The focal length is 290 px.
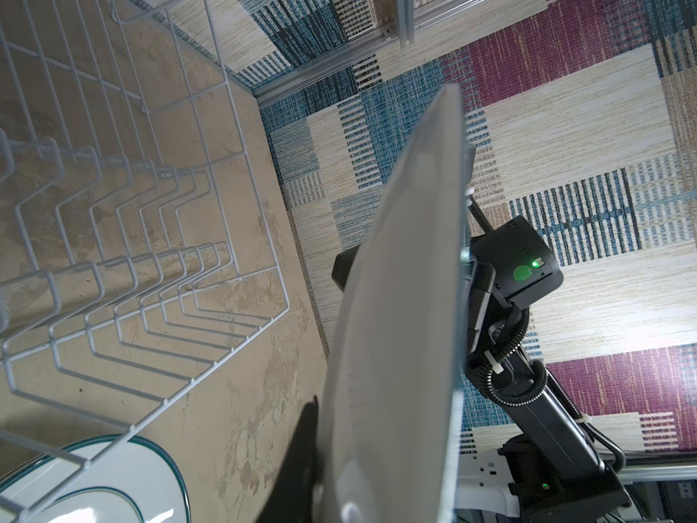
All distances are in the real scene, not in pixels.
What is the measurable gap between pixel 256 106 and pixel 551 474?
2.728ft

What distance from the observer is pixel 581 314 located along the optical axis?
26.16 inches

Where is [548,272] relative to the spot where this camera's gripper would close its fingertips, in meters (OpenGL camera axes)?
(0.188, 0.039, -0.180)

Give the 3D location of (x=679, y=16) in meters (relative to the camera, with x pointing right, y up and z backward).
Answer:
(0.618, 0.428, -0.555)

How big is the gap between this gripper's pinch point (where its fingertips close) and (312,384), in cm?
60.7

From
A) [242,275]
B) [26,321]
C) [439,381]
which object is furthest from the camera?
[242,275]

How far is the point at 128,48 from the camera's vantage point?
0.367 m

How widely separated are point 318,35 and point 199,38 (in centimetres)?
24.3

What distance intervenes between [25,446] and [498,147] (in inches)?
31.71

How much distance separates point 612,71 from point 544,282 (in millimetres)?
590

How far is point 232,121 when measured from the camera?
57.5cm

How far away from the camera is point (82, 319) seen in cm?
25.7

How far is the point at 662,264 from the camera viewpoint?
2.022 feet

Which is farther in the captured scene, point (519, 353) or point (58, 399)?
point (519, 353)

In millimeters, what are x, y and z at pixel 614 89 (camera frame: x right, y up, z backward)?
(531, 321, -590)

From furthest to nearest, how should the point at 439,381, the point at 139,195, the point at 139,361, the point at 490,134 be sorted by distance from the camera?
the point at 490,134 → the point at 139,195 → the point at 139,361 → the point at 439,381

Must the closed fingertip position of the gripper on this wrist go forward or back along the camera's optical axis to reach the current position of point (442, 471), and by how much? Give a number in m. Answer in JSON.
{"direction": "back", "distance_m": 0.039}

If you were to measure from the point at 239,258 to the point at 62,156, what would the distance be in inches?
10.53

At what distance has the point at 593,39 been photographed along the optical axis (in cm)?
58.7

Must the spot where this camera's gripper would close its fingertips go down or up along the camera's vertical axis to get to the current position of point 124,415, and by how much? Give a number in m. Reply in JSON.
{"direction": "down", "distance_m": 0.089}

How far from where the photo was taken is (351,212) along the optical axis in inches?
29.61

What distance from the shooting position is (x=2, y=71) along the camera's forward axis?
0.234m

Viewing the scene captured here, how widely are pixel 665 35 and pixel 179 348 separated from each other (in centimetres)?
97.1

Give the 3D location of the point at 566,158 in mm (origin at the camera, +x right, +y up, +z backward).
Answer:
(459, 204, -625)

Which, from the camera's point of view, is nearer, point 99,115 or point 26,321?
point 26,321

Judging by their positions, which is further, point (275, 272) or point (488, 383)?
point (275, 272)

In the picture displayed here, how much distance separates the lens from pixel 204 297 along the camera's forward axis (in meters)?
0.405
